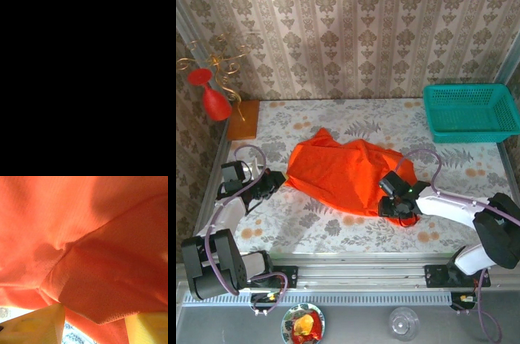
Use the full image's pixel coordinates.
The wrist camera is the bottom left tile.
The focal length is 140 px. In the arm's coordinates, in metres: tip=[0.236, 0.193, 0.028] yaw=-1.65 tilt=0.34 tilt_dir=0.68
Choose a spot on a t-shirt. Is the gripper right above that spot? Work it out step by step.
T-shirt: pixel (114, 240)
Where the gripper would land: (95, 310)
Offset right in the image ~ 0.012 m
Offset up in the image ~ 0.044 m
Image right, in the arm's axes = (cos(yaw), sin(yaw)) = (cos(-1.65), sin(-1.65)) = (-0.079, -0.997)
Image up, in the arm's axes = (-sin(yaw), cos(yaw)) = (0.997, -0.079)
Move = offset right * image right + offset up * image up = 0.012 * (-0.079, -0.997) + 0.044 * (0.997, -0.079) = (0.043, -0.015) m
New position = tip + move = (0.236, 0.193) + (0.043, -0.015) = (0.279, 0.178) m
Length of the move = sqrt(0.043**2 + (-0.015)**2) = 0.046 m
Lined up (within 0.02 m)? 0.046 >= 0.02, so no
